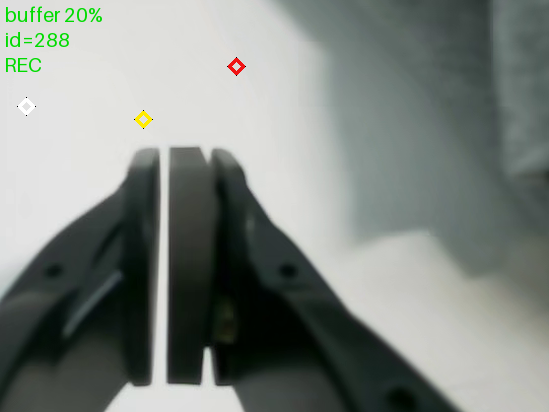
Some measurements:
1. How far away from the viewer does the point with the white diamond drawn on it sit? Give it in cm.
Approx. 16.1 cm.
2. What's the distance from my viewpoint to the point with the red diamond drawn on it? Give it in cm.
Approx. 16.8 cm.
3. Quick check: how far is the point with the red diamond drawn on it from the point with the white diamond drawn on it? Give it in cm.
Approx. 6.6 cm.
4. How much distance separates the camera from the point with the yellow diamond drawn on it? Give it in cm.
Approx. 16.4 cm.
